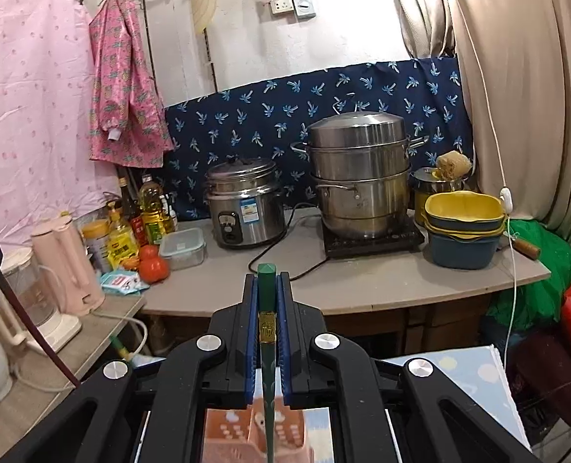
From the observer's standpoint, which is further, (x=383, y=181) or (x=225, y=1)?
(x=225, y=1)

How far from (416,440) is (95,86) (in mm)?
1243

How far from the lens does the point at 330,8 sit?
956 mm

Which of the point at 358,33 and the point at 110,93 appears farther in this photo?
the point at 358,33

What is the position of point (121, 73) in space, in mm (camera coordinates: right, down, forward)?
(-601, -575, 875)

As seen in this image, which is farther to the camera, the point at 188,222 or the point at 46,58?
the point at 188,222

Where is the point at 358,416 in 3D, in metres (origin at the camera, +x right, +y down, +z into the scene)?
(0.015, 0.037, 0.051)

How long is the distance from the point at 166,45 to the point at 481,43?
4.125 ft

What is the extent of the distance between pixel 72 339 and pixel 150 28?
1.284 m

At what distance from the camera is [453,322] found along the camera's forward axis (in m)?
0.760

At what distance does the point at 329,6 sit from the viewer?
95.2cm

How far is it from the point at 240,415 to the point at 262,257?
601 millimetres

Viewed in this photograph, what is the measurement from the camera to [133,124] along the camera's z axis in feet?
3.369

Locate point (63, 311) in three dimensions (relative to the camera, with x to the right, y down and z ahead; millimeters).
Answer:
(-566, 221, 604)

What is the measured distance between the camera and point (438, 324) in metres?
0.765

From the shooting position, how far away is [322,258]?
85.0cm

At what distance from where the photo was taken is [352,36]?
0.997 m

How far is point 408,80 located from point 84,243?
1271mm

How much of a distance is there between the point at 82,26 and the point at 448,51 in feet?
4.866

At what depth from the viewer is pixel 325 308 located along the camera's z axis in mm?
642

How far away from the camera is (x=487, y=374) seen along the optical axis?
39.7 centimetres
